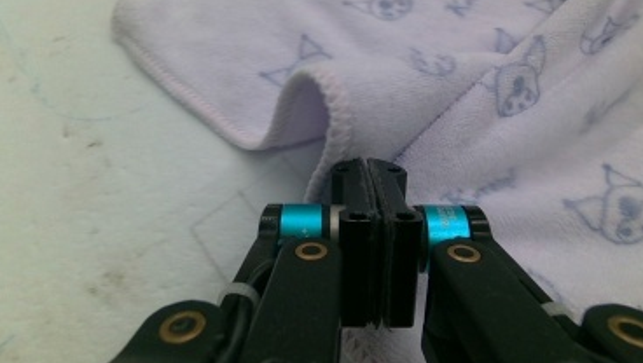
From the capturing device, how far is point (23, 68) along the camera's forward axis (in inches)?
6.42

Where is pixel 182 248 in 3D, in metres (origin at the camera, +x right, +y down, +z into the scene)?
(-0.044, 0.022, 0.123)

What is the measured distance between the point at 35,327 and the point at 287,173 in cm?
8.8

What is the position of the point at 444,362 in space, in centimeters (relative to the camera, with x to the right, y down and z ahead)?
(2.3, 3.4, 7.2)

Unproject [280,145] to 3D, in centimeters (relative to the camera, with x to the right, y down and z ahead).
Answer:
(-1.4, -1.2, 13.0)

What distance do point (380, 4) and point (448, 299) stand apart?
0.469 ft

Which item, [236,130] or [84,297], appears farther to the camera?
[236,130]

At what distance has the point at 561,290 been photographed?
9.2 cm

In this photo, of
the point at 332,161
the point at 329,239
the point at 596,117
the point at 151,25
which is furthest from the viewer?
the point at 151,25

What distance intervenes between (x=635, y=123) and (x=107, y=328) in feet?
0.611

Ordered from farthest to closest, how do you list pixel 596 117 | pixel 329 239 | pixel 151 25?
pixel 151 25 → pixel 596 117 → pixel 329 239

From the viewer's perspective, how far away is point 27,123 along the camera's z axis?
0.150m

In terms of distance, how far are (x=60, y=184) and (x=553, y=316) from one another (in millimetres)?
152

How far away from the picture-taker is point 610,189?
121 mm

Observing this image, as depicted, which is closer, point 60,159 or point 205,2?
point 60,159

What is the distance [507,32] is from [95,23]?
0.607ft

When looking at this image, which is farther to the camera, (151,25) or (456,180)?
(151,25)

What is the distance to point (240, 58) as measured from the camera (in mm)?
158

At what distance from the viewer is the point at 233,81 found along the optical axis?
0.153 metres

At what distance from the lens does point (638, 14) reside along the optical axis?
154 millimetres

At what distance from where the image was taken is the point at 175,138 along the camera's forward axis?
0.466 feet

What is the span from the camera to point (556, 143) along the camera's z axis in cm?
12.6

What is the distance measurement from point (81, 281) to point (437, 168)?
117 mm
